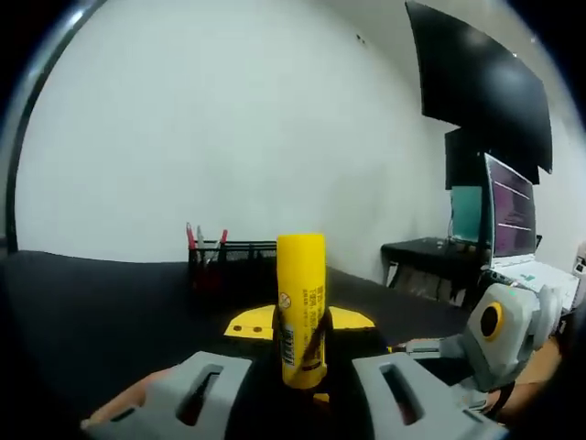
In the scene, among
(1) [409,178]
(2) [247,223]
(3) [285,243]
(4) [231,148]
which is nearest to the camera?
(3) [285,243]

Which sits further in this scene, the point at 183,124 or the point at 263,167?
the point at 263,167

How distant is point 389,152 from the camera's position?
1.10 metres

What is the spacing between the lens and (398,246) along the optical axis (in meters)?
1.14

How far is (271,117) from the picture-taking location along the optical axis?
64.0 centimetres

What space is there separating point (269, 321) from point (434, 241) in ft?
5.90

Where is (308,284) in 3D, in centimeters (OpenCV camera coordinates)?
(0.6, 3.5, 10.2)

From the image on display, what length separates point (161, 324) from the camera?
207mm

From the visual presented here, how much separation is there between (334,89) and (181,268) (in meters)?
1.00

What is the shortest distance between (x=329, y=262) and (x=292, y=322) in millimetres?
805

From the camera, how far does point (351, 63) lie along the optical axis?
857mm

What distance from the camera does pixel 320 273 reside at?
106 millimetres

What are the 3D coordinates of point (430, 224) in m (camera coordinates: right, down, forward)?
(1.402, 0.035, 1.678)

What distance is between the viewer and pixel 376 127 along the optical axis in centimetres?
100.7

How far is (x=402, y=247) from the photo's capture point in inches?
44.43

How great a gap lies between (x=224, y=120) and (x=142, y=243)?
1.519ft

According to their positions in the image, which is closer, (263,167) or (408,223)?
(263,167)

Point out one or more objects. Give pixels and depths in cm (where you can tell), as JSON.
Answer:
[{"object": "yellow glue stick", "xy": [300, 308], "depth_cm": 10.0}, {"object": "dark monitor", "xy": [476, 77]}, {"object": "black mesh holder", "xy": [234, 260]}, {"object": "laptop", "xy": [512, 215]}]
